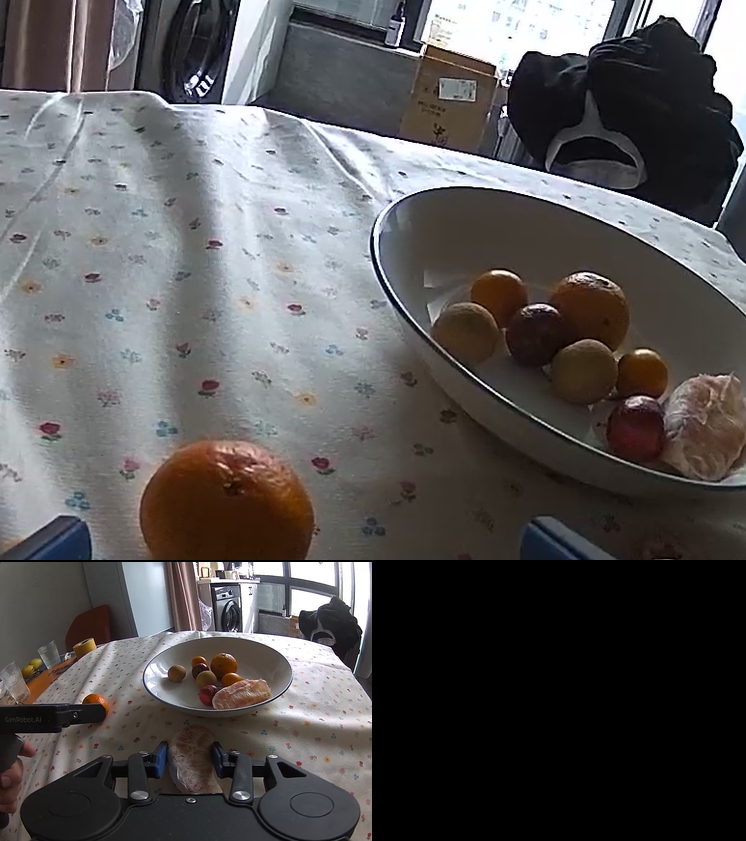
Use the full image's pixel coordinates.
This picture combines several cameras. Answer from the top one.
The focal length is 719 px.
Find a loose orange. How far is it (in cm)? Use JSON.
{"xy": [227, 517], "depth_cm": 16.5}
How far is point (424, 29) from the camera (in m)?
2.633
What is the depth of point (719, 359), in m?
0.311
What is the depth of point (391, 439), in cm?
24.6
